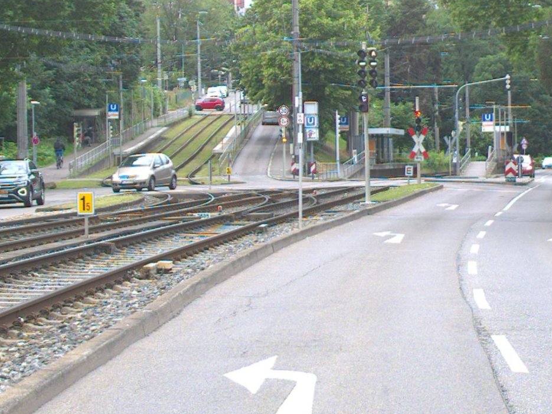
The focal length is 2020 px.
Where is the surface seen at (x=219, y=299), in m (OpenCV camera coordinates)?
(-0.57, 0.95, 20.77)

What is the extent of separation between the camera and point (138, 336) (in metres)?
15.6

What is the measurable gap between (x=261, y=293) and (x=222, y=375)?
783 centimetres

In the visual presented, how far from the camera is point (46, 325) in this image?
707 inches

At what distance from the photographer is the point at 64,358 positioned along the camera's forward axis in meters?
14.2

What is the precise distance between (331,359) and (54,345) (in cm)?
218

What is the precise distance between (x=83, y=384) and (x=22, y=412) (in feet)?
6.37

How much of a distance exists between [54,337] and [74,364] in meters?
2.81

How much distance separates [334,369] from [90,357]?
5.58 feet

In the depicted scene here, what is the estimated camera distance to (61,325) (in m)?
18.0

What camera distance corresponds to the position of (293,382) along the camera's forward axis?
13.3 meters

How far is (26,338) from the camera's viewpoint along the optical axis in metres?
17.0

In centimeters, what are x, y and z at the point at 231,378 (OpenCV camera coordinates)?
(-30, 115, 1365)

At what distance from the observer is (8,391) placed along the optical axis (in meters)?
12.4

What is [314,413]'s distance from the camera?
11.8m

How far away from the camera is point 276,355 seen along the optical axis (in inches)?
597

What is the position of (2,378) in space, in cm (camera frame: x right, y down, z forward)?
(-176, 110, 1312)

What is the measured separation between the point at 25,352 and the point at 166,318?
97.1 inches
